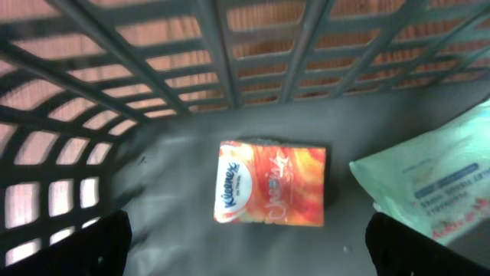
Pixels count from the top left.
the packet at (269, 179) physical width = 7 cm
